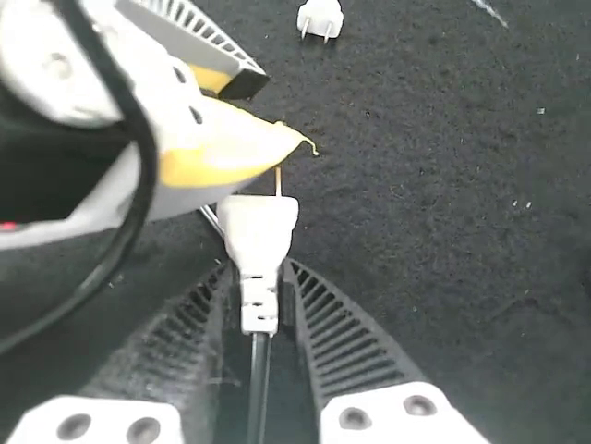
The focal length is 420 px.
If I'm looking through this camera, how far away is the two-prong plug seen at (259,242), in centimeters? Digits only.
12.7
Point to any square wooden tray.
not in the image
